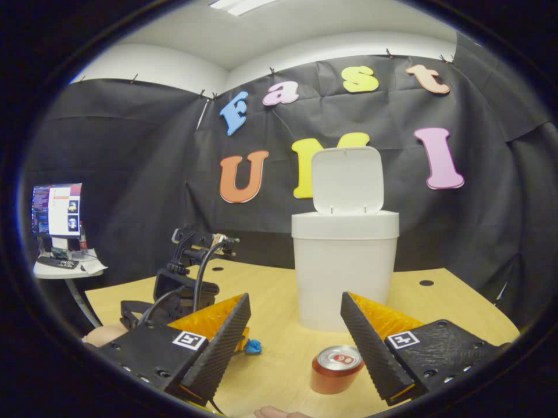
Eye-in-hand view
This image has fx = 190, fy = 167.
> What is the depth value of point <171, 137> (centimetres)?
93.1 centimetres
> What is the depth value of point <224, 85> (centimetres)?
125.3 centimetres
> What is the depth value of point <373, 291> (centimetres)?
26.7 centimetres
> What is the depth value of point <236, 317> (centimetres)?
10.7 centimetres
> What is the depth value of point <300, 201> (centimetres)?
79.1 centimetres
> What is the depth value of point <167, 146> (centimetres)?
91.4 centimetres
